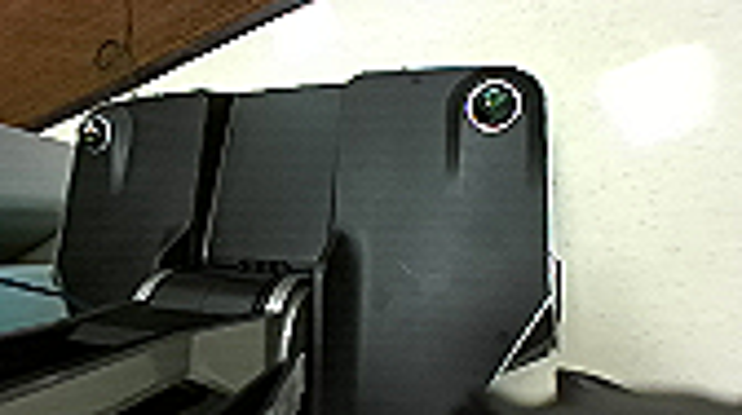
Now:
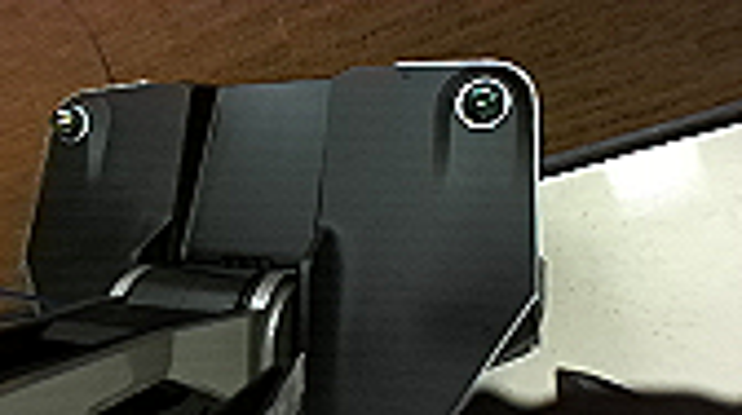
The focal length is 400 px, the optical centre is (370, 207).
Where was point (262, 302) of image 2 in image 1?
[278, 306]
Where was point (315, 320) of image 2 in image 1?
[330, 323]
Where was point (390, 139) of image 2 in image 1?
[402, 143]
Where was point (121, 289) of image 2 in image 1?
[143, 293]
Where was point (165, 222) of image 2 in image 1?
[186, 227]
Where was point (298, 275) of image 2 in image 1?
[311, 280]
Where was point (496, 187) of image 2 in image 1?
[509, 190]
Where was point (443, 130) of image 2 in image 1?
[454, 134]
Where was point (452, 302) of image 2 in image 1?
[465, 305]
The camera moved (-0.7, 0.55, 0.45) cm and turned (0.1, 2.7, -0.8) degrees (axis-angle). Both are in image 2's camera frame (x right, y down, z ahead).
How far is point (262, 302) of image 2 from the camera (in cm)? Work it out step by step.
In image 1: (278, 306)
Lens distortion: small
With the camera's turn undone = (278, 306) rotated by (-0.1, -2.7, 0.8) degrees = (256, 307)
Parallax in x = 256 − 262 = -6 px, too small to triangulate
Depth by eye ≈ 36.0 cm
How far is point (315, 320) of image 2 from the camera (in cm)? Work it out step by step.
In image 1: (330, 323)
Lens distortion: small
With the camera's turn undone = (330, 323) rotated by (-0.1, -2.7, 0.8) degrees = (309, 324)
Parallax in x = 309 − 315 = -6 px, too small to triangulate
Depth by eye ≈ 42.0 cm
